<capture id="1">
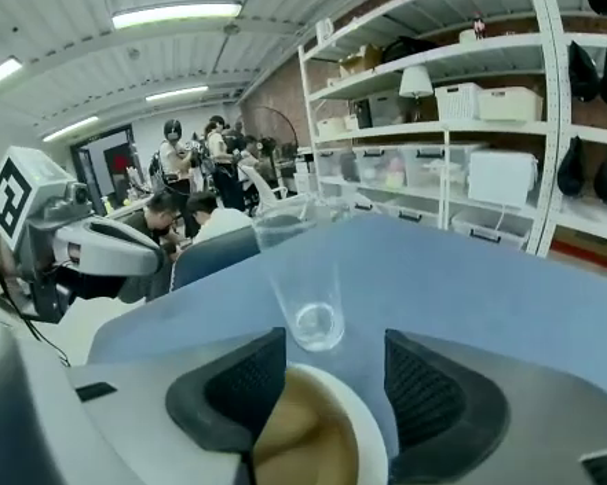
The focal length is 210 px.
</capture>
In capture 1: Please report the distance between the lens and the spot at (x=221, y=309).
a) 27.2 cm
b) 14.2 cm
a
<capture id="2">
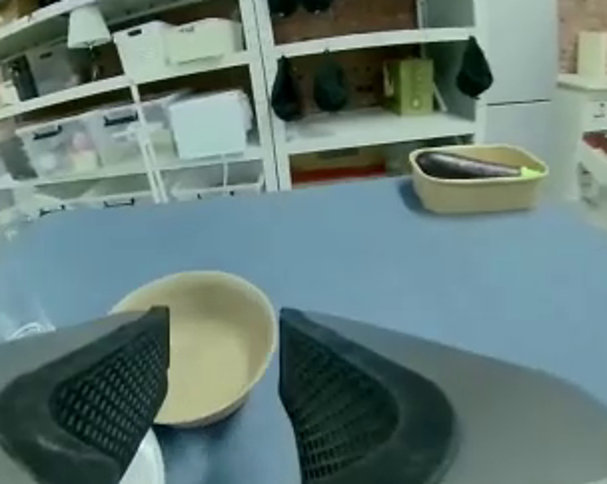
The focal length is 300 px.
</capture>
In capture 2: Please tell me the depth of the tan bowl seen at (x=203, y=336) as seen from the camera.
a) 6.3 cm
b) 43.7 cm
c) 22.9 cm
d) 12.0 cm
c
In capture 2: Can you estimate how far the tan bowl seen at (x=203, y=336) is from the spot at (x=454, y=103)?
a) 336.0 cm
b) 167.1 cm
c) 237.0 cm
b
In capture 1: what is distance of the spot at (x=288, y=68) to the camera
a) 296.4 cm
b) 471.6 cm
a
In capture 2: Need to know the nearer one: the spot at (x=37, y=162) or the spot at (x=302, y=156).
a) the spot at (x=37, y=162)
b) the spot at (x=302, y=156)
a
